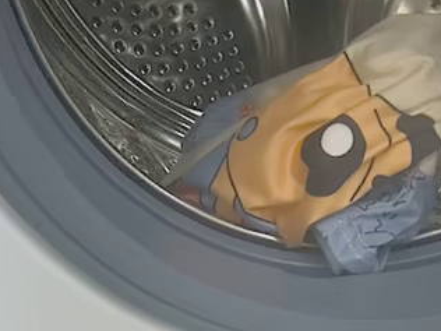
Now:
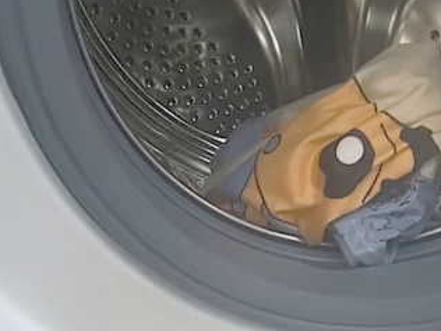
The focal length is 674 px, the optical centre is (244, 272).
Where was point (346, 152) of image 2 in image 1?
[333, 142]
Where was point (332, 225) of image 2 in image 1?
[315, 226]
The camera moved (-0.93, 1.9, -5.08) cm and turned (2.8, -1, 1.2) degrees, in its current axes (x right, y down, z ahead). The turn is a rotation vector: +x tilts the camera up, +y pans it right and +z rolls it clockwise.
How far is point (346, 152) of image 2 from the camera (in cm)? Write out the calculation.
Same point in image 1: (333, 142)
Lens distortion: small
With the camera's turn undone = (333, 142) rotated by (-2.8, 1, -1.2) degrees = (342, 174)
Disparity in y = 174 - 152 = 22 px
Pixels from centre = 174 - 272 = -98 px
Depth = (focal length * move down - pixels from centre * move ahead) / disparity = (674 * 1.9 - (-98) * (-5.08)) / 22 = (1280.6 - 497.84) / 22 = 782.76 / 22 = 35.6 cm
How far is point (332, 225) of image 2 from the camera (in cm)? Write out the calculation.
Same point in image 1: (315, 226)
Lens distortion: small
With the camera's turn undone = (315, 226) rotated by (-2.8, 1, -1.2) degrees = (326, 257)
Disparity in y = 257 - 225 = 32 px
Pixels from centre = 257 - 272 = -15 px
Depth = (focal length * move down - pixels from centre * move ahead) / disparity = (674 * 1.9 - (-15) * (-5.08)) / 32 = (1280.6 - 76.2) / 32 = 1204.4 / 32 = 37.6 cm
